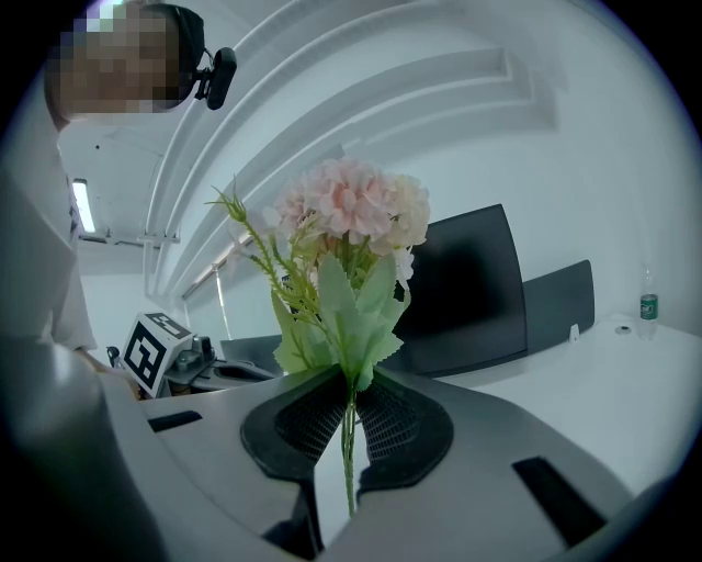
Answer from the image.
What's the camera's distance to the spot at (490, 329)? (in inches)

11.5 inches

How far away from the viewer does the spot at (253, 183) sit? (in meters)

0.884 meters

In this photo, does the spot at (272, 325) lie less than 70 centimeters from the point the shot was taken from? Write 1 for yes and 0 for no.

0

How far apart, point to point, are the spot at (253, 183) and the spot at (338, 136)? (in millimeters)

625 millimeters

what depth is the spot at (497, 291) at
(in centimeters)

28.1 centimeters

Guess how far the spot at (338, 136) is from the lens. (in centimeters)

62.8 centimeters

